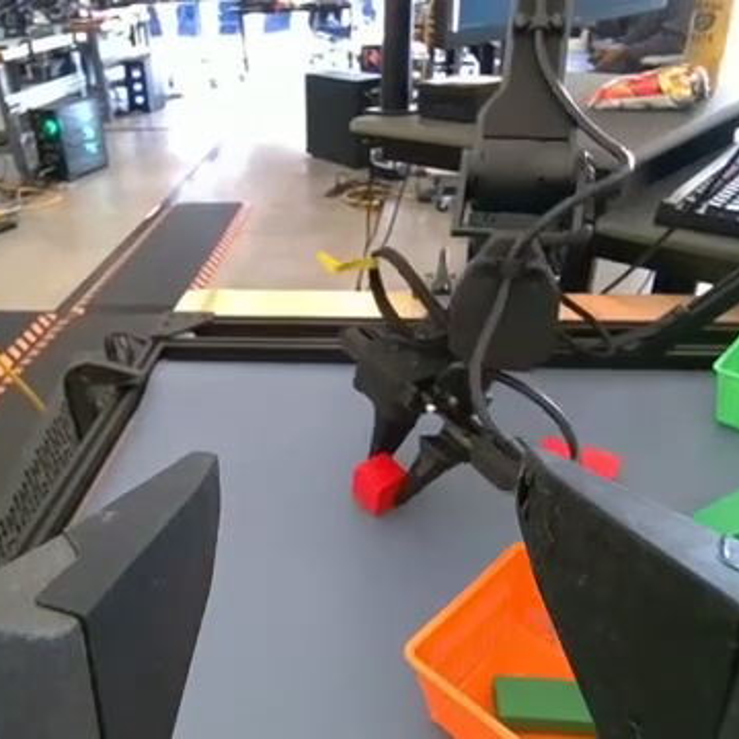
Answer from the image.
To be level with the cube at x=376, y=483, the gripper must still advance 34.5 cm.
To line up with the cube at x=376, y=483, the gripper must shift right.
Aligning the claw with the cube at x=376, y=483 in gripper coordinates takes 4.2 cm to the right and 19.1 cm down.
